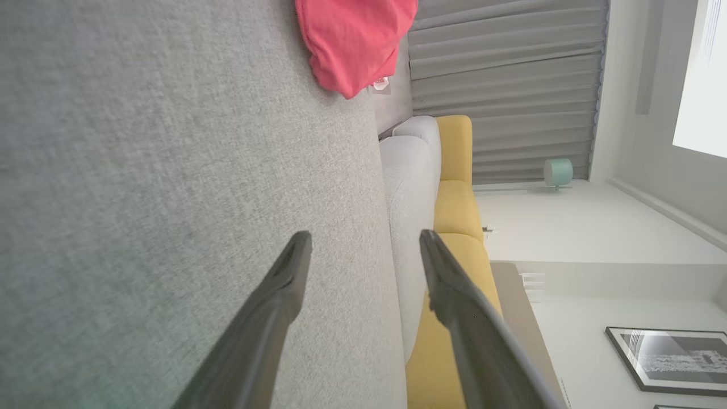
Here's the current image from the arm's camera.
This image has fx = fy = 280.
A string stretched from pixel <201, 210> to pixel <586, 192> would measure 377cm.
A string stretched from pixel <113, 309> to pixel <605, 319> would measure 236cm.
A string stretched from pixel <473, 303> to pixel <513, 271> would measure 202cm.
From the viewpoint of this photo, pixel <586, 192> is 295cm away.
The distance between the lens and pixel <113, 309> is 8cm.
